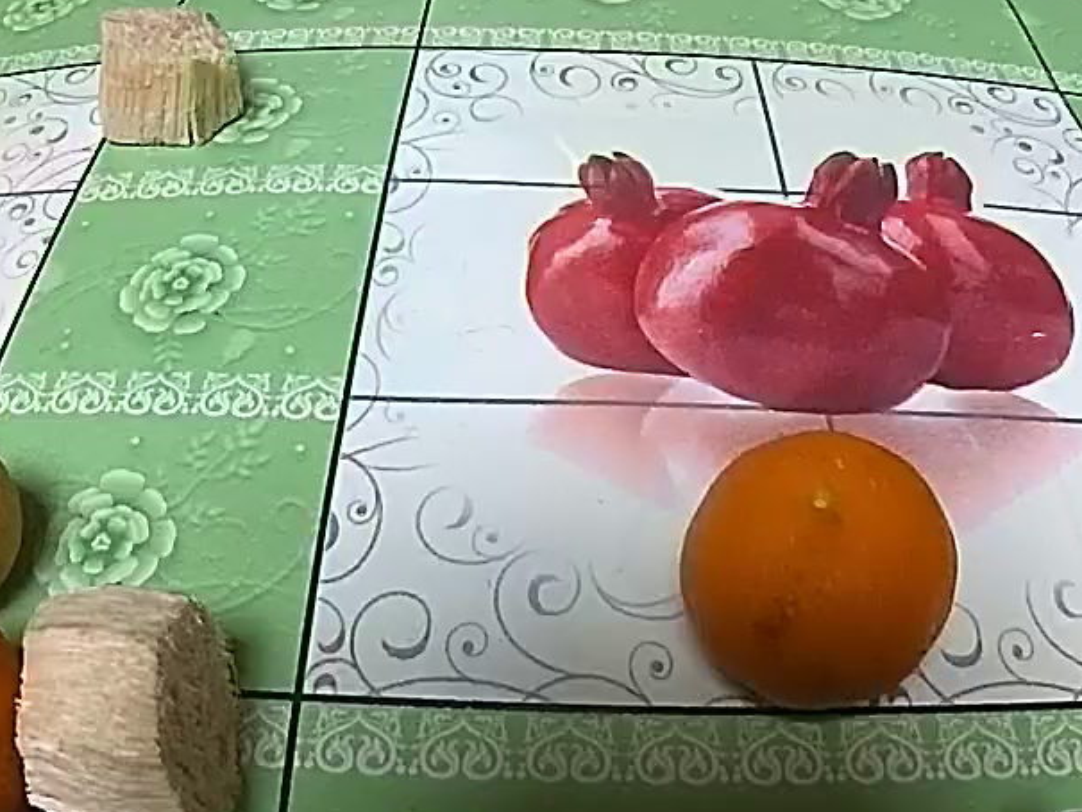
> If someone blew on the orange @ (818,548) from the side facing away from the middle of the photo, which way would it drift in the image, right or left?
left
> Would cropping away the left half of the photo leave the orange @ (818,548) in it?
yes
